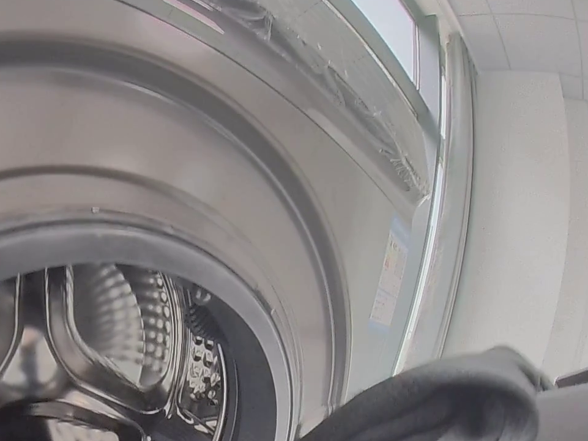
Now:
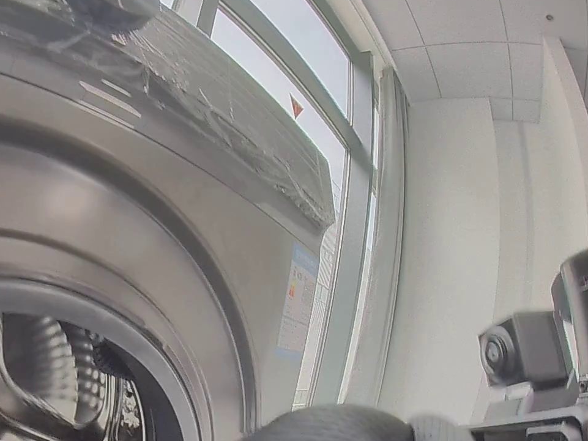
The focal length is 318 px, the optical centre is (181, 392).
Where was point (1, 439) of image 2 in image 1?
[66, 398]
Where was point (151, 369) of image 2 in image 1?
[258, 333]
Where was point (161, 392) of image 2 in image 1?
[261, 358]
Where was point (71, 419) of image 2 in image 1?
[136, 381]
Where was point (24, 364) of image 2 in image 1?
[89, 324]
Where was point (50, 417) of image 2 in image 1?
[116, 378]
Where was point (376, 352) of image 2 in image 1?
[435, 331]
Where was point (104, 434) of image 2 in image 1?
[168, 397]
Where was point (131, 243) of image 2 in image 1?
[249, 197]
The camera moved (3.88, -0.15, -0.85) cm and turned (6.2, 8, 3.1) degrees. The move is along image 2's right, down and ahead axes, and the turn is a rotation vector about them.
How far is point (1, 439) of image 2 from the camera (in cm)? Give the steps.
Same point in image 1: (66, 398)
Lens distortion: too large to triangulate
Depth by eye ≈ 43.5 cm
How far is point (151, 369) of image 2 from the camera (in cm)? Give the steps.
Same point in image 1: (258, 333)
Lens distortion: small
Without the rotation = (258, 333) rotated by (-6.2, -8, -3.1) degrees = (209, 366)
Parallax in x = 209 − 151 = 58 px
Pixels from centre = 209 − 181 = 28 px
Depth = (focal length × move right − pixels from centre × move ahead) / parallax = (318 × 3.88 − 28 × (-0.85)) / 58 = (1233.84 − (-23.8)) / 58 = 1257.64 / 58 = 21.7 cm
